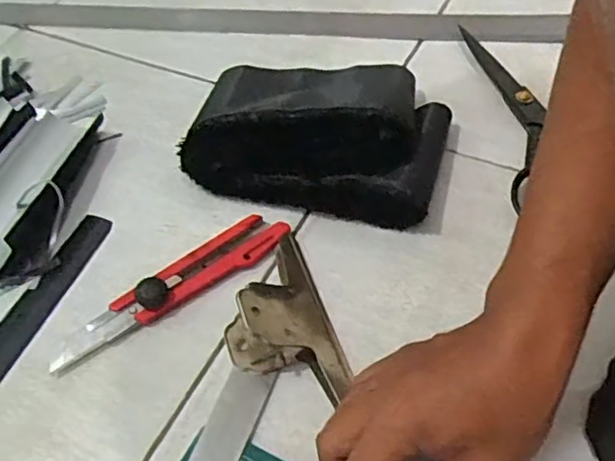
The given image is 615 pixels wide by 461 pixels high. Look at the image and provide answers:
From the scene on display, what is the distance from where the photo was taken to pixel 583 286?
0.29m

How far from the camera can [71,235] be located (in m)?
0.47

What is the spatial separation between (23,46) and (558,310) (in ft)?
1.87

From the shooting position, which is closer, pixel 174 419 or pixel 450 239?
pixel 174 419

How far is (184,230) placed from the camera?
0.47 metres

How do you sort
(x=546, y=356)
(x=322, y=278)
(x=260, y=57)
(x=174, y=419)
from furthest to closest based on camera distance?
(x=260, y=57) → (x=322, y=278) → (x=174, y=419) → (x=546, y=356)

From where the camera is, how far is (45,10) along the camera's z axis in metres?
0.66

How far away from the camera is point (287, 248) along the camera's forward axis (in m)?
0.45

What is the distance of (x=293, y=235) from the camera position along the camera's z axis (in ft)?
1.50

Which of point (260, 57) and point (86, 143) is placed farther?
point (260, 57)

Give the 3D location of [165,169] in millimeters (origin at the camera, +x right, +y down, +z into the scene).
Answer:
(-116, -50, 510)

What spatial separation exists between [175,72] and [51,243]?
21.7cm

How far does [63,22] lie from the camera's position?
2.118ft

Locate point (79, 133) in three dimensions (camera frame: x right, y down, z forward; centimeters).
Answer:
(-19.9, -8.4, 54.2)

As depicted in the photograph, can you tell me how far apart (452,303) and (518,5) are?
35.0cm

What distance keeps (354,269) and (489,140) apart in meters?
0.17

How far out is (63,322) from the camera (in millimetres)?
426

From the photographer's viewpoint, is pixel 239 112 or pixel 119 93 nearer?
pixel 239 112

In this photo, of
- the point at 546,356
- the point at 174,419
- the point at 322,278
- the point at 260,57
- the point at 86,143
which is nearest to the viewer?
the point at 546,356

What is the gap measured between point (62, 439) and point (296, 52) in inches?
15.67

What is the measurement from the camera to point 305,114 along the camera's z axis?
451 millimetres

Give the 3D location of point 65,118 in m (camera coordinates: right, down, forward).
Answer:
(-0.213, -0.098, 0.547)

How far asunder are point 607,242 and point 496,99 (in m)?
0.27
